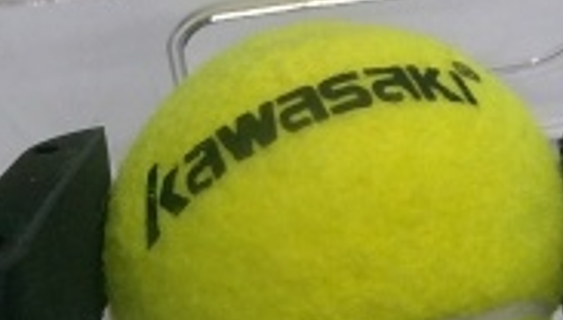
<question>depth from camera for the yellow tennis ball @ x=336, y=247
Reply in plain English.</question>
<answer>Approximately 64 mm.</answer>
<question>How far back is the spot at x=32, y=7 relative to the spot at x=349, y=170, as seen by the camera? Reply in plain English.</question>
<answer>43 mm.</answer>
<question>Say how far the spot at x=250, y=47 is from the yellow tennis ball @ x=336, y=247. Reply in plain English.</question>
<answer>30 mm or so.</answer>
